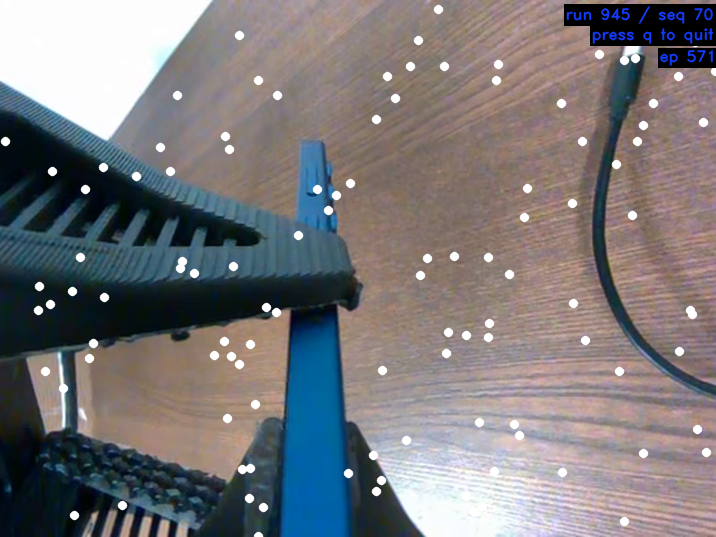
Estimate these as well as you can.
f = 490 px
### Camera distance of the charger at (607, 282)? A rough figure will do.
212mm.

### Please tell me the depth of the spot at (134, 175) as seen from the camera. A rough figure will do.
78mm.

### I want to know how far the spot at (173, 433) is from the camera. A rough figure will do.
542mm.

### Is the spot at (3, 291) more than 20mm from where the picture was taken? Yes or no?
Yes.

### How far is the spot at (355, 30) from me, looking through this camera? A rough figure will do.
333mm.

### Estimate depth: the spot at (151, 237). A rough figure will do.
78mm.

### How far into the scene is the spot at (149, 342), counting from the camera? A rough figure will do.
601mm.

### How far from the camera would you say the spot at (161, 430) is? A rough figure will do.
568mm.

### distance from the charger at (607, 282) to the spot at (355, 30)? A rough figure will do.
234mm.

